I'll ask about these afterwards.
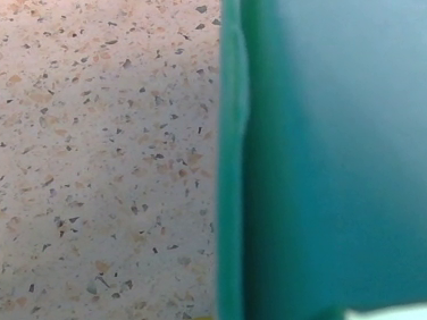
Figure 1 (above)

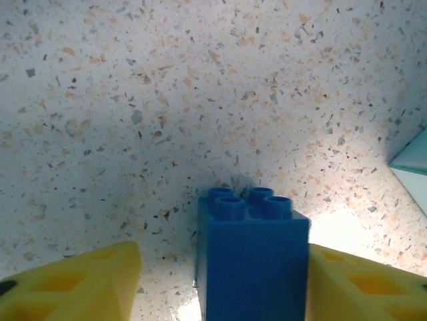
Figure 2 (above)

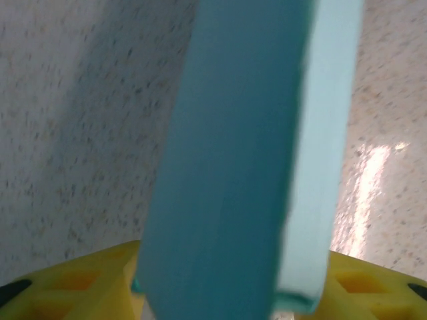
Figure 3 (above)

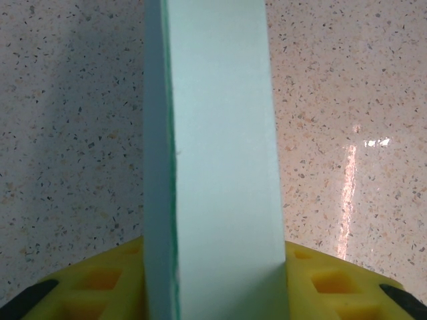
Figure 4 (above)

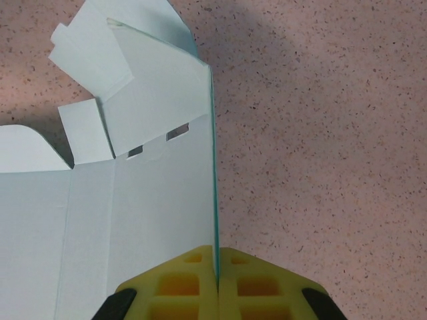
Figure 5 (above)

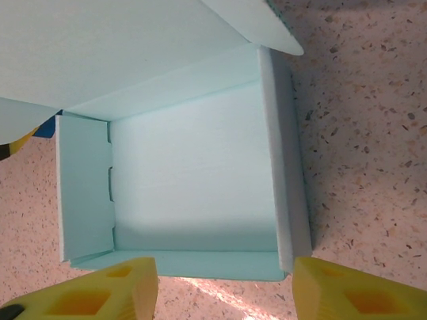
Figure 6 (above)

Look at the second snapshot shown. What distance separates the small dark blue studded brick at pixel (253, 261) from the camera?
3.0 inches
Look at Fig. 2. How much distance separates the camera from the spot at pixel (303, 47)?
4.2 inches
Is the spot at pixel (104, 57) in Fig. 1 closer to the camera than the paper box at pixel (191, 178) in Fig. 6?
yes
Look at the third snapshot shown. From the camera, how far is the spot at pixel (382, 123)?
6.6 inches
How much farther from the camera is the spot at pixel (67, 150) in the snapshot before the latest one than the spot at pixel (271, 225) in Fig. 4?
6.2 inches
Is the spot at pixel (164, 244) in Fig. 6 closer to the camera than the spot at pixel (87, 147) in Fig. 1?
no
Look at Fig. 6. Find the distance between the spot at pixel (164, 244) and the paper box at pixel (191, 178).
2.0 inches
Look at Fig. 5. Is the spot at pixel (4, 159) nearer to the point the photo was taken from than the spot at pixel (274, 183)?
yes
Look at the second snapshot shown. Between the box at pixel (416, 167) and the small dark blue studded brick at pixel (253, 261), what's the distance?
3.1 inches
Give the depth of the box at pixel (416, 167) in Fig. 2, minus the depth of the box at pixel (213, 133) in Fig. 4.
1.4 inches
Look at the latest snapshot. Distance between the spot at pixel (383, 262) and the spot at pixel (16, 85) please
7.9 inches
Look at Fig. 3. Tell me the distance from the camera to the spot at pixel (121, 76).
6.7 inches
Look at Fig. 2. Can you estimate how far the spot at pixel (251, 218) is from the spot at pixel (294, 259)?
0.7 inches
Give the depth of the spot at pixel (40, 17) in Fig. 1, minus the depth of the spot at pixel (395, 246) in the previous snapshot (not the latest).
-4.6 inches
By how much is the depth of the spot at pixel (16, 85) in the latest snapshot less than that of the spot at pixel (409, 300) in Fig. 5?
5.4 inches
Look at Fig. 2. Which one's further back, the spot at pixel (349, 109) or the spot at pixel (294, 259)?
the spot at pixel (349, 109)
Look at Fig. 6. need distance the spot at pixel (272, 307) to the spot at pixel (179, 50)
5.6 inches
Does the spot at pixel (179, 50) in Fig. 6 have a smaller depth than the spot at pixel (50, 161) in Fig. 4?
yes
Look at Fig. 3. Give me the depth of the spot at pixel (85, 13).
6.9 inches
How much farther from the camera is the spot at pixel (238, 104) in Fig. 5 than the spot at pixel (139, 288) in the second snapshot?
5.9 inches
